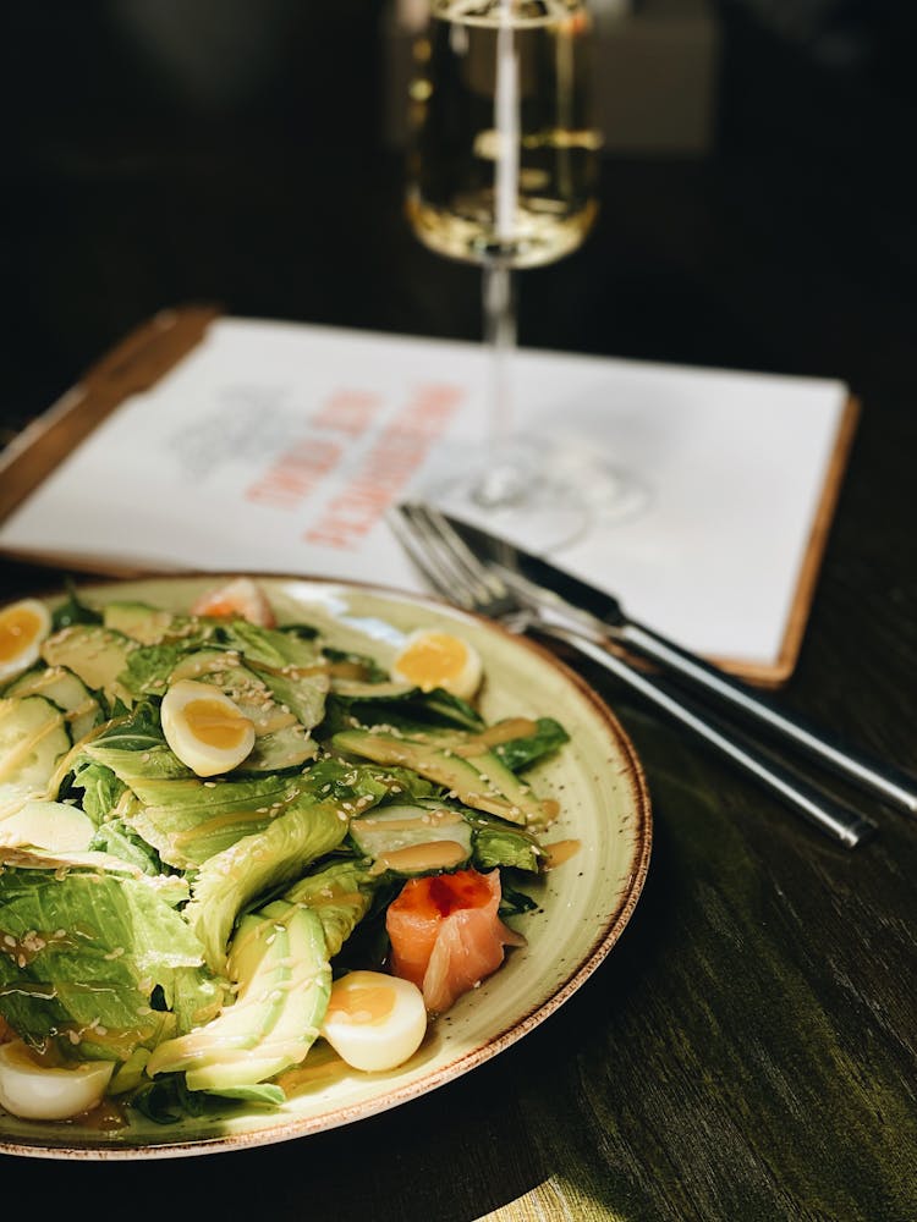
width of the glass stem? 0.8 centimetres.
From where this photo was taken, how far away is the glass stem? 73.7 centimetres.
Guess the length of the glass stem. 8.7 centimetres.
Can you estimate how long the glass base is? 8.2 centimetres.
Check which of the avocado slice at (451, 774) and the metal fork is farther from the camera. The metal fork.
